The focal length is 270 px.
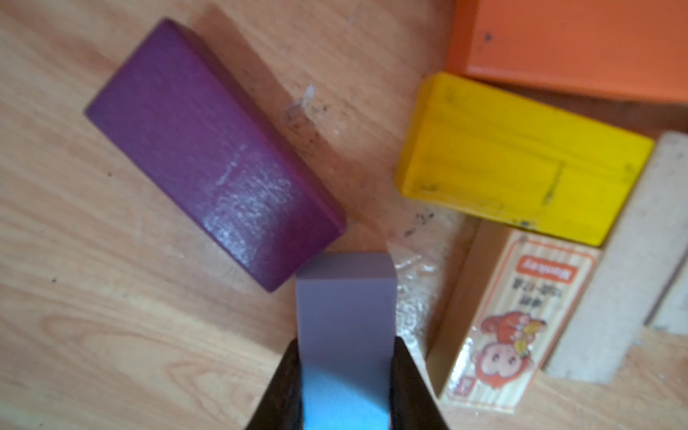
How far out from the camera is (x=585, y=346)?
0.276ft

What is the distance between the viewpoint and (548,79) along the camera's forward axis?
0.196ft

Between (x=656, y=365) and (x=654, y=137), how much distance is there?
9.5 centimetres

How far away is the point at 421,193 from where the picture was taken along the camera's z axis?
67mm

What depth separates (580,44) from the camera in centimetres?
5.7

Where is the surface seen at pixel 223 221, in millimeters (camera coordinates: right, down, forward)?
(-31, 1, 68)

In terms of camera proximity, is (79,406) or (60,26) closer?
(60,26)

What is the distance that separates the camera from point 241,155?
6.3 centimetres

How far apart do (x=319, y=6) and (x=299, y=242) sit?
56 mm

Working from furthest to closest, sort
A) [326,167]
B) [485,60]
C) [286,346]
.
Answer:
[286,346] > [326,167] > [485,60]

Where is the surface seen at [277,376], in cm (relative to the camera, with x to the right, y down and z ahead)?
(-1.9, 4.3, 7.8)

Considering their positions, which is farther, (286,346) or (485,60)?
(286,346)

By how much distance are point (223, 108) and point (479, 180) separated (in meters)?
0.064

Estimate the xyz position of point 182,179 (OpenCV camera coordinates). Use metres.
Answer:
(-0.039, -0.008, 0.065)

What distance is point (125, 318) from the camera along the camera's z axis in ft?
0.303

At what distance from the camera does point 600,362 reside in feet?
0.284

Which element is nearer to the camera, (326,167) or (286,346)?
(326,167)

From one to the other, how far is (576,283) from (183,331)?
0.126m

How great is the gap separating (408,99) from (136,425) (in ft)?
0.488

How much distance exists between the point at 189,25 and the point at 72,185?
2.18 inches

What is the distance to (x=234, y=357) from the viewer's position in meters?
0.099

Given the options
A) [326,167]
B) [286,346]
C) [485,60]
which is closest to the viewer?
[485,60]

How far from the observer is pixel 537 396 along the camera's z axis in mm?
109
